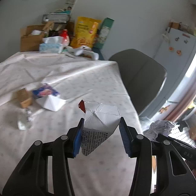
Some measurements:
Input: Work out which of the small box located at (24, 98) and the carton located at (100, 119) is closer to the camera.
Output: The carton
Input: what is distance of the table located at (86, 78) to the camera
I need it in centimetres.
Output: 35.9 centimeters
Input: The spot at (44, 29) is how far from the camera? I need it in centimetres.
Output: 39.3 centimeters
